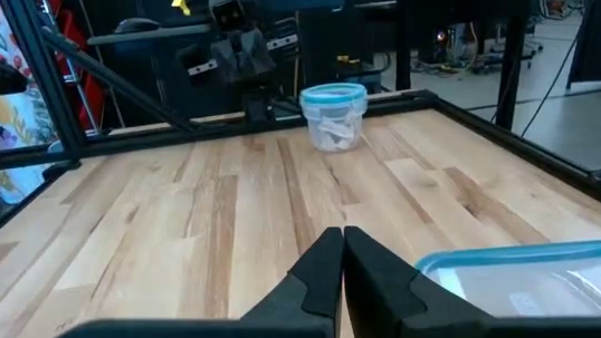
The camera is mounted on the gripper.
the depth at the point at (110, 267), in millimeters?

Around 379 mm.

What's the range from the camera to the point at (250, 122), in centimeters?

Around 73 cm.

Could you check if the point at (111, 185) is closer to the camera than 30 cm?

No.

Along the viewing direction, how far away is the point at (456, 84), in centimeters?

Around 337 cm.

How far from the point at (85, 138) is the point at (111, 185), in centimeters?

Around 20 cm.

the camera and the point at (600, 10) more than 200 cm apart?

Yes.

